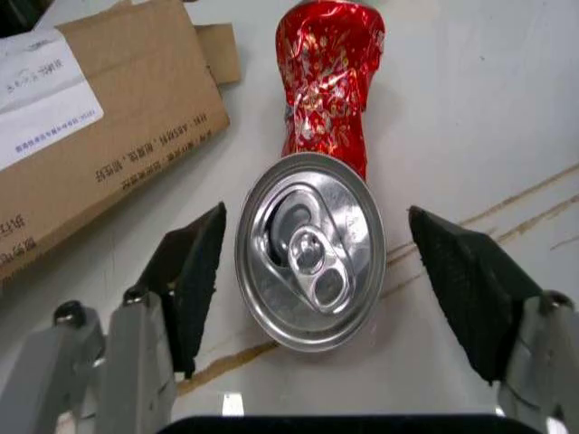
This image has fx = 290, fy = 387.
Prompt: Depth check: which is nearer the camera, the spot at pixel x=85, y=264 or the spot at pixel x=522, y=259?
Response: The spot at pixel x=522, y=259

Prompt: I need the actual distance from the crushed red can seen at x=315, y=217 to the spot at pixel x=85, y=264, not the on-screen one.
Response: Around 13.8 cm

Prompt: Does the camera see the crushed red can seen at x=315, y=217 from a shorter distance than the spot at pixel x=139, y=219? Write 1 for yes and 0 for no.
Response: 1

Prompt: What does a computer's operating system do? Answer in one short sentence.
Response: It manages the computer's hardware and lets other programs run.

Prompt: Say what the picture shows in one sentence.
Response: The picture shows a crushed red drink can with a silver top between the fingers of a gripper, with a cardboard box nearby.

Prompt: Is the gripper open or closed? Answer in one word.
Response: Open

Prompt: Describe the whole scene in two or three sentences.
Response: A crumpled red can lies on a pale, glossy surface with its silver top facing the camera. Two dark-padded gripper fingers reach in from the lower left and lower right, on either side of the can. A brown cardboard box with a white label and printed text sits at the upper left, and brown streaks run across the surface.

